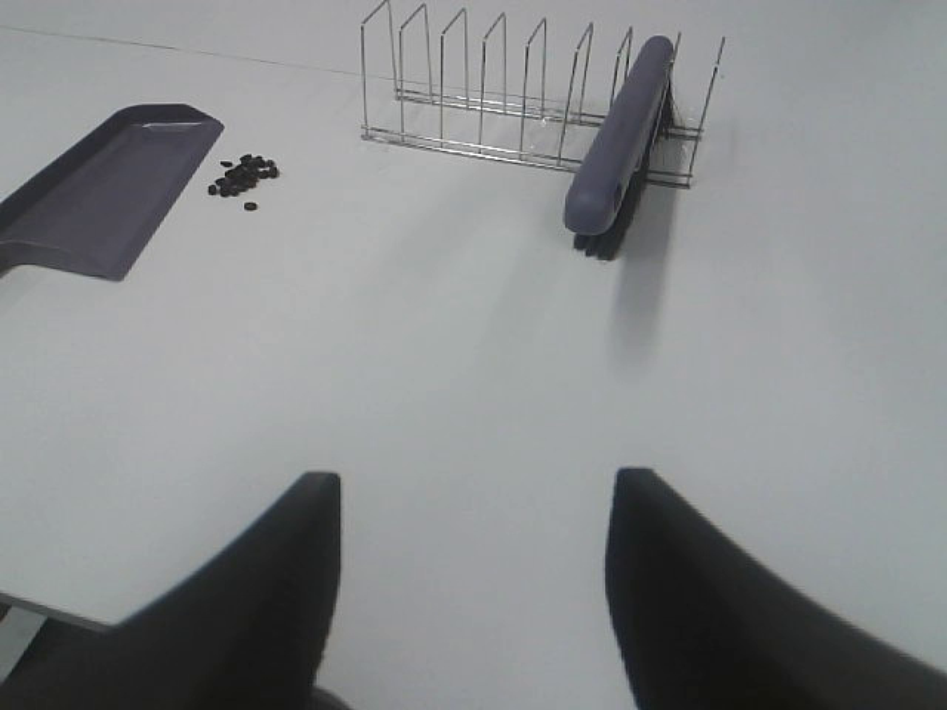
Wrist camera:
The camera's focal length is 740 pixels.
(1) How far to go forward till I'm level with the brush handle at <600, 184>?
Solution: 31.1 cm
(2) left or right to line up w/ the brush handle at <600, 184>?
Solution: right
